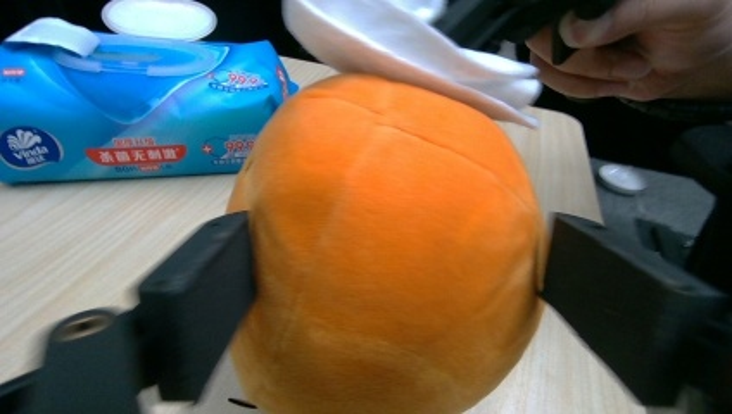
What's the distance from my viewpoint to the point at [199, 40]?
around 316 mm
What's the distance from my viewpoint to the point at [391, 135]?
around 90 mm
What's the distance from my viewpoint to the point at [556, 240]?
around 91 mm
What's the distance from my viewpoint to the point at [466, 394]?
around 86 mm
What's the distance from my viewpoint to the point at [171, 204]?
around 253 mm
